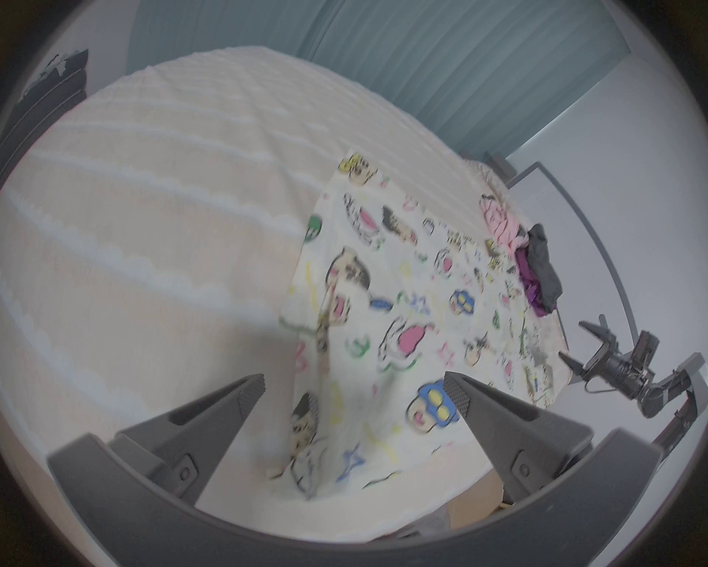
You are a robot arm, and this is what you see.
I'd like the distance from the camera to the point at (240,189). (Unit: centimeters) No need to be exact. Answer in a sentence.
The z-distance from the camera to the point at (240,189) is 14 cm.

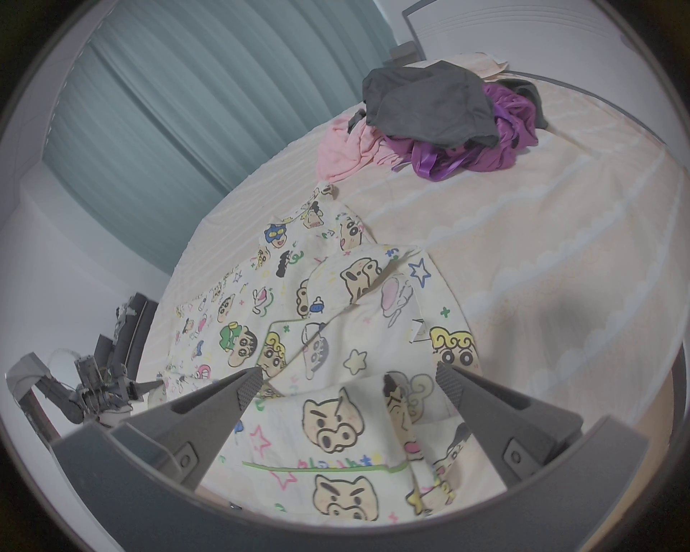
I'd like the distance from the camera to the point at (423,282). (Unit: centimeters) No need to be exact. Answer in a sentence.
The z-distance from the camera to the point at (423,282) is 15 cm.

